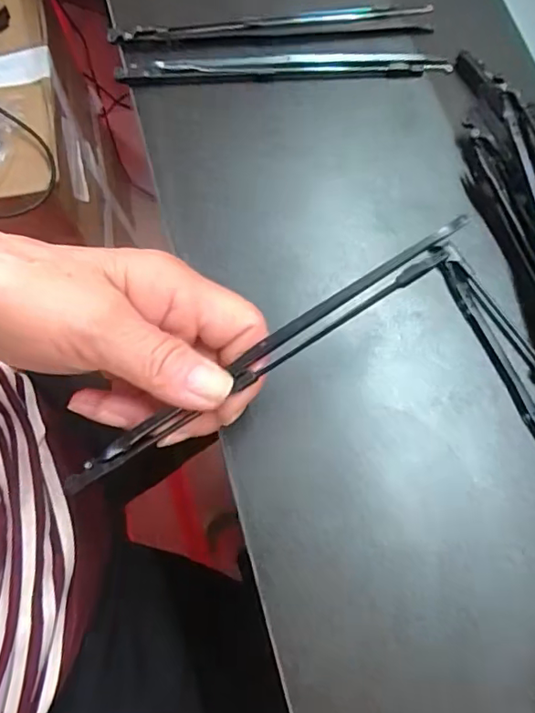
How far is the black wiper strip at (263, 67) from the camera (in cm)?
31.9
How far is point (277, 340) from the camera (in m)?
0.217
